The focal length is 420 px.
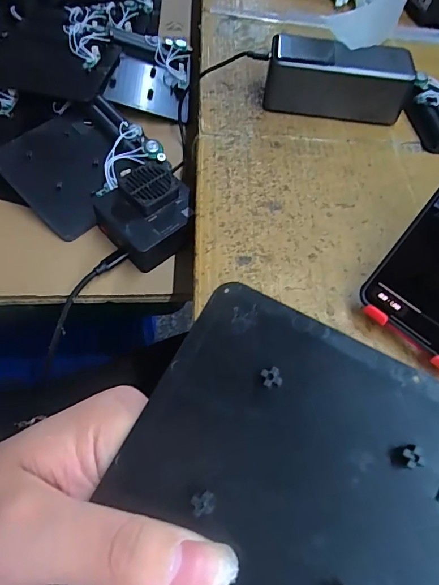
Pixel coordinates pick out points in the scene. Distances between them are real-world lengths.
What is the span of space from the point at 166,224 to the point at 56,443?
0.246m

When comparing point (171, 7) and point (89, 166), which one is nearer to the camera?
point (89, 166)

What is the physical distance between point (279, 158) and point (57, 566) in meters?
0.338

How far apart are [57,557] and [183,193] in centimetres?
30.4

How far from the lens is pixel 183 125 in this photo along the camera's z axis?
0.469 metres

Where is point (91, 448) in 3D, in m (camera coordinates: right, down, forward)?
(-0.040, 0.049, 0.131)

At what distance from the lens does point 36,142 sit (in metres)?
0.400

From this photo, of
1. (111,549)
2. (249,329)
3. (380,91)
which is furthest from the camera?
(380,91)

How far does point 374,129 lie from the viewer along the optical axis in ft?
1.317

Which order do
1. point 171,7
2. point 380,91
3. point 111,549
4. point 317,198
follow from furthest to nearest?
1. point 171,7
2. point 380,91
3. point 317,198
4. point 111,549

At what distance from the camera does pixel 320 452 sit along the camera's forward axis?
120 mm

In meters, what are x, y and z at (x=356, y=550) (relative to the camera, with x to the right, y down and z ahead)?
(0.036, 0.068, 0.111)

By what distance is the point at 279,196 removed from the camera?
34.7cm

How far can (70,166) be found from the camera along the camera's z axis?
39.7cm

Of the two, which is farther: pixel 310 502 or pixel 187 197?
pixel 187 197

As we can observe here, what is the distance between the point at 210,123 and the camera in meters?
0.396

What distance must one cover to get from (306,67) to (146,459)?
1.196 feet

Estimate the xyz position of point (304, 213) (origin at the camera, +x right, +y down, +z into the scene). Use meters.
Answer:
(0.068, -0.064, 0.338)

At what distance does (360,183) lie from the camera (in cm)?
36.1

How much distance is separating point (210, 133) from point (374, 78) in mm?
153

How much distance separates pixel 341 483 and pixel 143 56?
0.523 metres

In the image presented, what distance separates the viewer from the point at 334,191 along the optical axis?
0.352m

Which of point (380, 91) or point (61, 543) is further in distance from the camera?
point (380, 91)
